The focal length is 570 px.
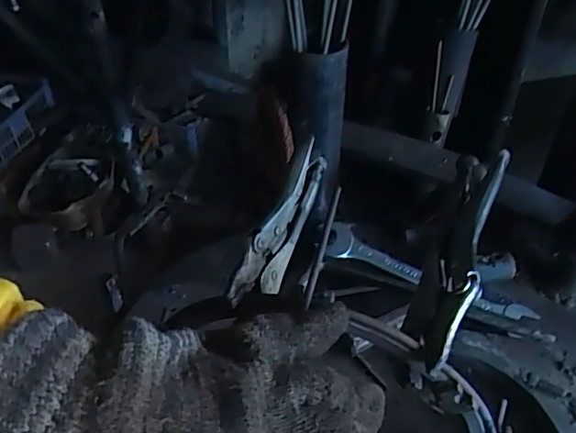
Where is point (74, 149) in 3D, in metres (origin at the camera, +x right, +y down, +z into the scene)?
(-0.648, -0.205, 1.722)

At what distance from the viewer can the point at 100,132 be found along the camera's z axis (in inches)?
68.74

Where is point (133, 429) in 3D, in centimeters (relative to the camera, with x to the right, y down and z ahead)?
(-6.0, 8.2, 21.9)

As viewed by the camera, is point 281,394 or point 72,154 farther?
point 72,154

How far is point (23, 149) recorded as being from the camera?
68.47 inches

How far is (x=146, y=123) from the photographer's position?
1882 millimetres

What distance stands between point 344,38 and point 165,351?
0.983 feet

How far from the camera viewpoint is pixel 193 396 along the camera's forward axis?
0.796 ft

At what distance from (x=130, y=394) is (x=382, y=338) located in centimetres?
16.4

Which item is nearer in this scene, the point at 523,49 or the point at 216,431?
the point at 216,431

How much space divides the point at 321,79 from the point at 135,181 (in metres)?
1.192

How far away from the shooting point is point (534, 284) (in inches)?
22.13

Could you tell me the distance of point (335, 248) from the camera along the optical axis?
52.8 cm

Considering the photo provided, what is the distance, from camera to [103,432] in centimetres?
21.6

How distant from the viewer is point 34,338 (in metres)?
0.229

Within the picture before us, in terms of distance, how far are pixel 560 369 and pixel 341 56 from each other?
30.1cm

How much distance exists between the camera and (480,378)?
442 millimetres

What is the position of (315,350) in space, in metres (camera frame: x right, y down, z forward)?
(0.015, 0.072, 0.305)

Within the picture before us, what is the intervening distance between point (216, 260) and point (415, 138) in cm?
24.5

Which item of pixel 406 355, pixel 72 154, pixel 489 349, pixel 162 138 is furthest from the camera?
pixel 162 138

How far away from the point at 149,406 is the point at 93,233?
1476mm

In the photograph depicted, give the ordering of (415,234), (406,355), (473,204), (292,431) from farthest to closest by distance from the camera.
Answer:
(415,234)
(473,204)
(406,355)
(292,431)

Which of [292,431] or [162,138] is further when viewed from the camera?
[162,138]
